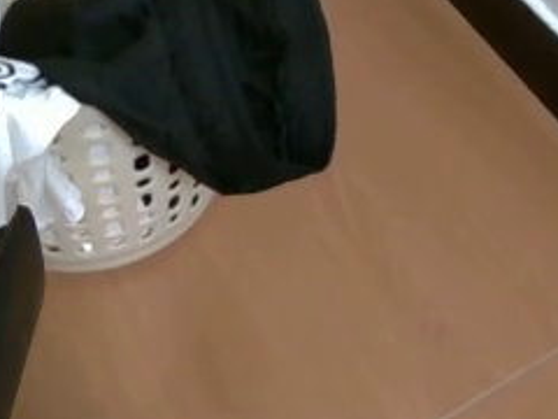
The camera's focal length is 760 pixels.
Find which of pixel (x=542, y=29) and pixel (x=466, y=310) lies farther from the camera.
Answer: Pixel (x=542, y=29)
Which is the closer of the two, pixel (x=201, y=84) or pixel (x=447, y=52)?
Answer: Pixel (x=201, y=84)
In the actual world, pixel (x=466, y=310) is how far from pixel (x=403, y=350)? Roughly is fine. Don't use digits.
Answer: Three inches
